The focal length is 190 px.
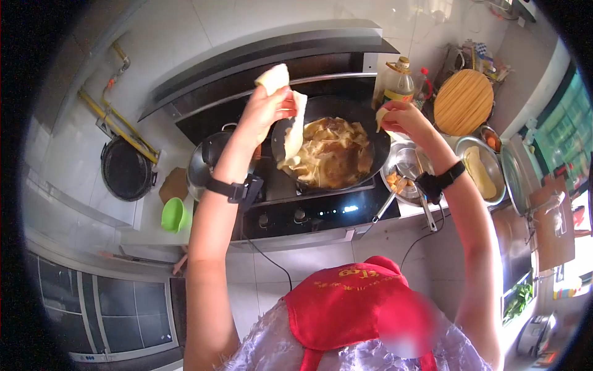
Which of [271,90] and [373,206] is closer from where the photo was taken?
[271,90]

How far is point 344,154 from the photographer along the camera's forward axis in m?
0.674

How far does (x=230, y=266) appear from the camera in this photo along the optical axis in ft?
4.805

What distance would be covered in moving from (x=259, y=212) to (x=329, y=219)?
0.862ft

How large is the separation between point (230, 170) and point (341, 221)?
20.17 inches

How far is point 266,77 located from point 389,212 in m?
0.585

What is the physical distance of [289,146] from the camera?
391 millimetres

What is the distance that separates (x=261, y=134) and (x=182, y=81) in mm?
448

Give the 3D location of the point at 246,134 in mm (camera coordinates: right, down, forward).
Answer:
(-105, -94, 278)

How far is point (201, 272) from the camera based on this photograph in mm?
235

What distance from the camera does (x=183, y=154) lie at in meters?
0.834

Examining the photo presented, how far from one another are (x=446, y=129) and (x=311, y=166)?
682 millimetres

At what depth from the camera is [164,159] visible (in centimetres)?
81.2

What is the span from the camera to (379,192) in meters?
0.717

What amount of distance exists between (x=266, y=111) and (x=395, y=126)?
0.267 metres

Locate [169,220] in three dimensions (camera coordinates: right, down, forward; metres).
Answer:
(-0.643, 0.119, 0.675)

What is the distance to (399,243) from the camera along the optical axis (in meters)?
1.309

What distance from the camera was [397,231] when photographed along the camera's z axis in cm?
130.3

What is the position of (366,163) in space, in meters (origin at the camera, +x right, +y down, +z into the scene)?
(0.186, -0.105, 0.643)
